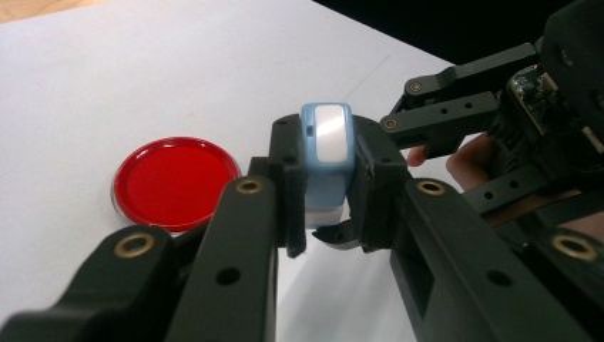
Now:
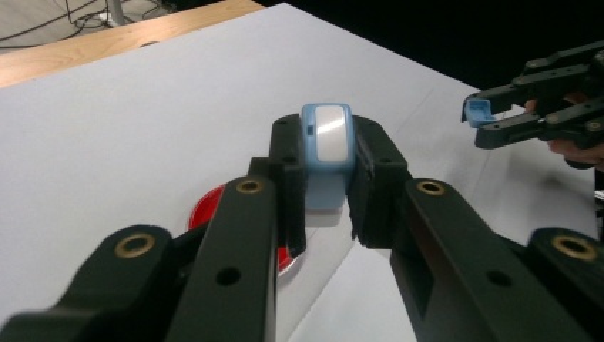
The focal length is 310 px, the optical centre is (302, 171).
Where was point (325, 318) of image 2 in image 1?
hidden
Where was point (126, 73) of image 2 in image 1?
[59, 33]
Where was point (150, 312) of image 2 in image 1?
on the gripper
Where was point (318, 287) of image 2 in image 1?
hidden
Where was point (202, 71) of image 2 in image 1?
[147, 33]
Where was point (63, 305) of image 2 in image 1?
on the gripper
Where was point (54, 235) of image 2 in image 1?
out of view
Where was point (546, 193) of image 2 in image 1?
hidden
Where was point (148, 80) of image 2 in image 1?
[86, 41]
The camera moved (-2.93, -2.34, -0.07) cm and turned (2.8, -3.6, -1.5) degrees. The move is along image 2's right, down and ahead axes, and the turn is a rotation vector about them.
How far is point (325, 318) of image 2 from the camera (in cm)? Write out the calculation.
Same point in image 1: hidden, so can't triangulate
Depth ≈ 18.7 cm
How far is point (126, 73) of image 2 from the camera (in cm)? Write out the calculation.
Same point in image 1: (59, 33)
Lens distortion: small
Corrected for the turn = (59, 33) rotated by (-2.8, 3.6, 1.5) degrees = (97, 51)
Disparity in x = 97 - 126 = -29 px
Pixels from centre = 97 - 302 = -205 px
Depth = (focal length · move right - pixels from centre · move ahead) / disparity = (310 · (-2.93) - (-205) · (-0.07)) / (-29) = (-908.3 - 14.35) / (-29) = -922.65 / (-29) = 31.8 cm
